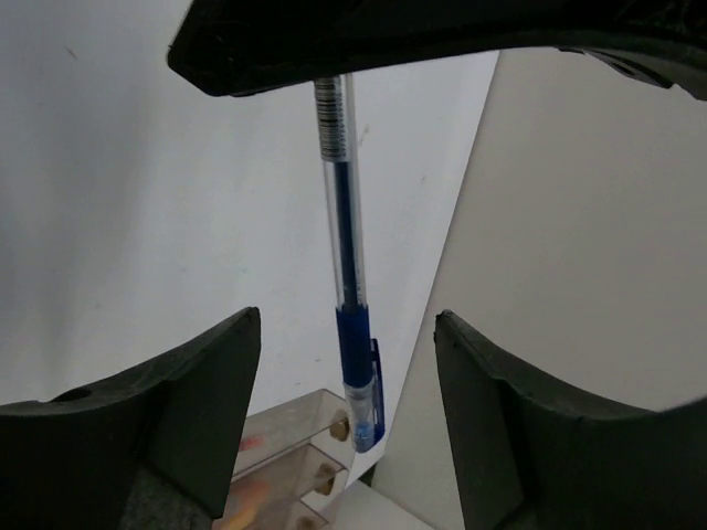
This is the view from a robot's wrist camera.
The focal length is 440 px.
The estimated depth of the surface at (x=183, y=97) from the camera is 27 cm.
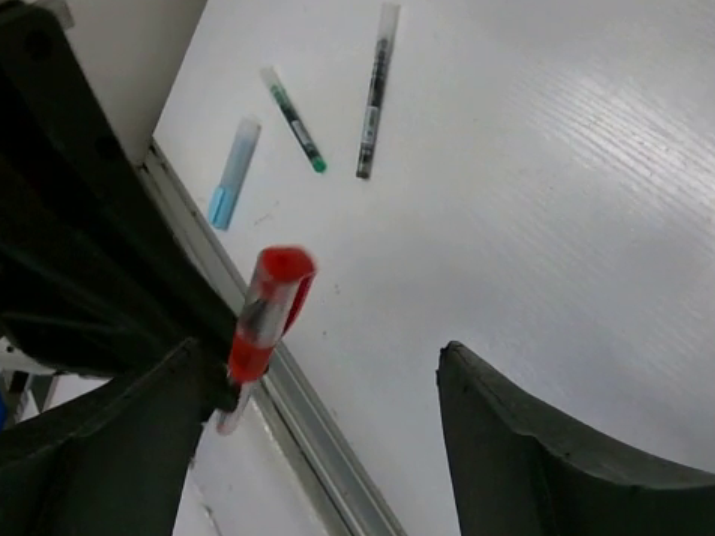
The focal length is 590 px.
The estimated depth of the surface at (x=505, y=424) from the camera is 9 cm.
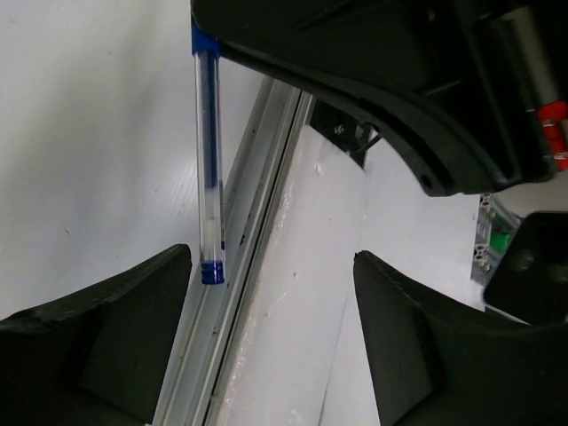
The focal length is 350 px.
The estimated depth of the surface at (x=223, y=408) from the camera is 32 cm.
